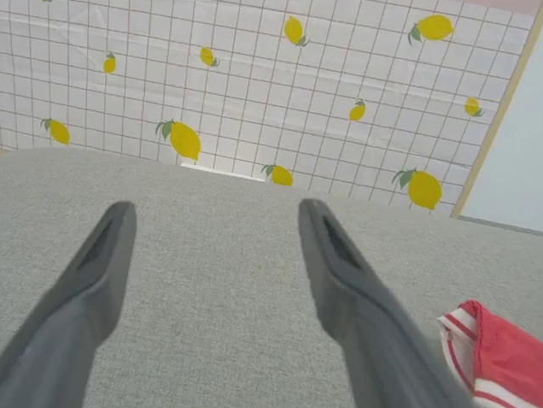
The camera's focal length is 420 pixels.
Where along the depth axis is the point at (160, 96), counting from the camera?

37.9in, roughly.

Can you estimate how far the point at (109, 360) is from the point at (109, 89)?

Close to 33.7in.

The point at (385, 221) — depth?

19.3in, roughly.

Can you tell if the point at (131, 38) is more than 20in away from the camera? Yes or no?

Yes.

